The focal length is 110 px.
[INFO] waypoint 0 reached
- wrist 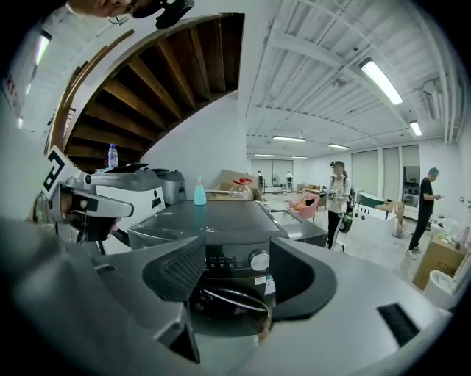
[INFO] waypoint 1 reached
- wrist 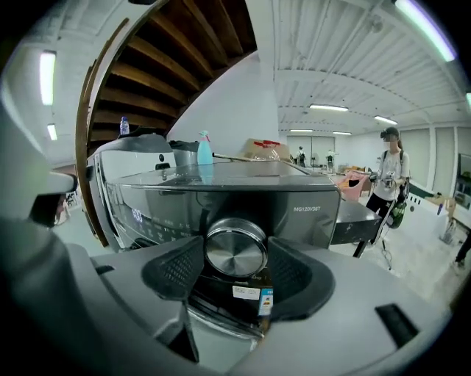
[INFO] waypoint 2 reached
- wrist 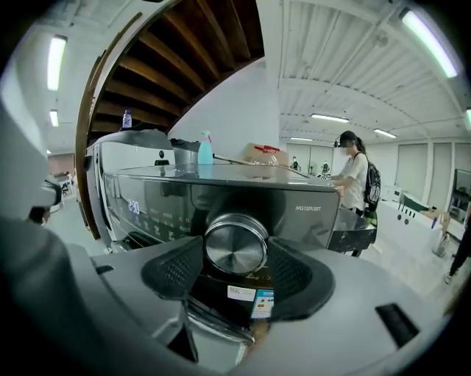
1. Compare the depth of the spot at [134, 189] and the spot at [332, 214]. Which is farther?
the spot at [134, 189]
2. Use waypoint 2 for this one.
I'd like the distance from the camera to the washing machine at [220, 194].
0.11 meters
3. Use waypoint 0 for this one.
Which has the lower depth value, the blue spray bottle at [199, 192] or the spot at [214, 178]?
the blue spray bottle at [199, 192]
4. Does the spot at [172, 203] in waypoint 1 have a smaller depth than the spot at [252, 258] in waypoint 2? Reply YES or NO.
NO
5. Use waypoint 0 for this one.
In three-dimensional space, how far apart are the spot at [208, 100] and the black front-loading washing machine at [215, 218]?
1.83 meters
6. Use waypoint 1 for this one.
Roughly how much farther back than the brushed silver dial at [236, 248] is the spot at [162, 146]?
0.59 meters
